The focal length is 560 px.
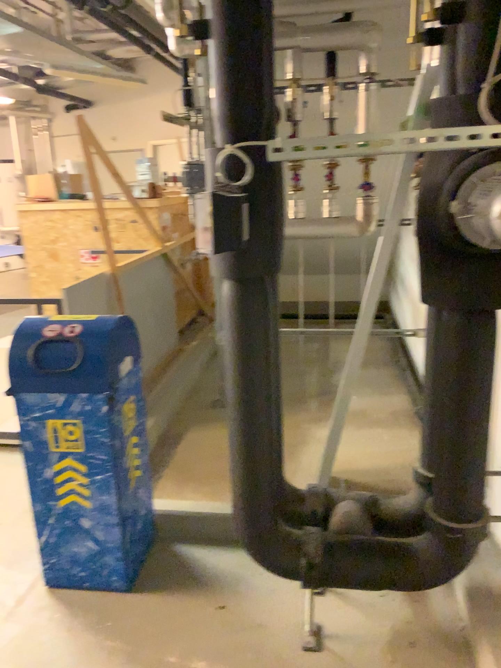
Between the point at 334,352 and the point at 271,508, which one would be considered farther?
the point at 334,352

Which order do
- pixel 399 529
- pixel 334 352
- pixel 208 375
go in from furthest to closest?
pixel 208 375
pixel 334 352
pixel 399 529

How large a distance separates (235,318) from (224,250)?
22cm

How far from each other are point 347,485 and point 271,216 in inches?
67.2

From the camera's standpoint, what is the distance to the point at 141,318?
4.31 meters

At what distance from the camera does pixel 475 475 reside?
165 cm

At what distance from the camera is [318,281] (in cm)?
367

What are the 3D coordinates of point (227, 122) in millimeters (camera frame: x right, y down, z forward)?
(-58, -532, 1450)

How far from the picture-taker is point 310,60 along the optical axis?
3178mm

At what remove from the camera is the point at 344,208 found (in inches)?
134

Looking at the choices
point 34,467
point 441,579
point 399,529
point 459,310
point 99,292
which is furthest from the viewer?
point 99,292

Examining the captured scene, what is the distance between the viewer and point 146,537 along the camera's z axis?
240cm

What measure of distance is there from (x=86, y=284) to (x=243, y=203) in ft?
7.92

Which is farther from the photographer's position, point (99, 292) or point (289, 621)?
point (99, 292)

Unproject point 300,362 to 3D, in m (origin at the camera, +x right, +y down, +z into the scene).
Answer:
(0.36, 0.26, 4.00)

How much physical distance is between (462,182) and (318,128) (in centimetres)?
288

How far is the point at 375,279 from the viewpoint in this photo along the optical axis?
2.40 m

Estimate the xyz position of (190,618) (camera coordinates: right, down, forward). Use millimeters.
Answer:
(-217, 1074, 2047)

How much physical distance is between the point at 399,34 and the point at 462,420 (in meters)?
2.49

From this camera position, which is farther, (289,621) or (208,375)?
(208,375)

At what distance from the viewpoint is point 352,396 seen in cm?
383

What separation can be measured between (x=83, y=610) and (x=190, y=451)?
1235mm

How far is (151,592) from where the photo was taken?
2189 millimetres
